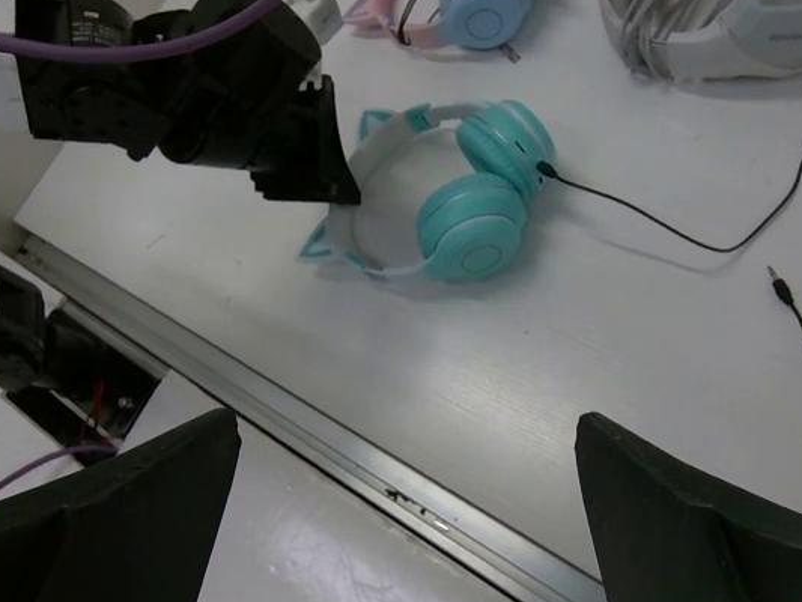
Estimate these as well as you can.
<question>How far in front of the end effector tip, along its axis, is the ear cushion at (471,221)? I need it in cm. Return JSON.</question>
<answer>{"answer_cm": 26.8}</answer>
<question>Which direction and how far sideways to align the fingertips with the ear cushion at (471,221)? I need it in cm. Return JSON. Use signs: + is right.</question>
<answer>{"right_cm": 3.7}</answer>
